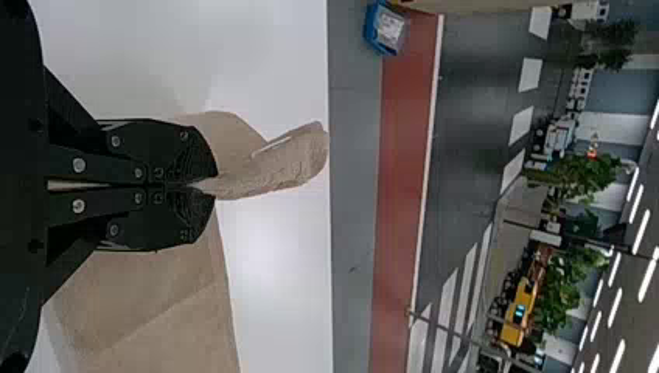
Q1. Compute the depth of the spot at [387, 173] in camera coordinates. Use meters.
A1. Around 2.61 metres.

Q2. How far back from the spot at [238, 291] is the spot at [495, 39] along the optical axis in meters?
A2. Around 3.48 metres.

Q3. Where along the depth axis is the spot at [224, 207], counting from the camera in meters?
A3. Around 0.42 metres.

Q4. How far apart are the spot at [561, 263] and the spot at [224, 207] in real space, point to point in meters?
A4. Around 12.45 metres.

Q5. Of the spot at [479, 87] and the spot at [561, 263], which one is farther from the camera?
A5. The spot at [561, 263].

